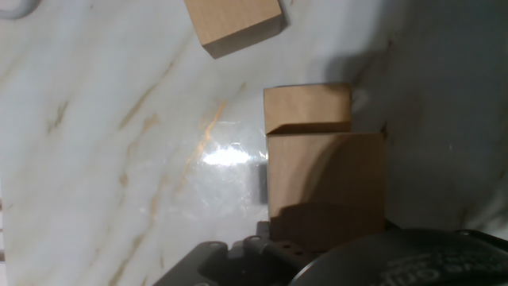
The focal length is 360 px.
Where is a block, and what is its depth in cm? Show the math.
Position in the image: (305, 108)
Edge pixels: (264, 110), (350, 107)
Size in the image = sqrt((350 - 264)^2 + (110 - 107)^2) = 86 px
Real size ≈ 5.6 cm
Depth = focal length * real size / size in the image = 360 * 5.6 / 86 = 23.4 cm
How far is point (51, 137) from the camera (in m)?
0.306
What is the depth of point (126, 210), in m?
0.307
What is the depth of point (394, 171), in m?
0.297
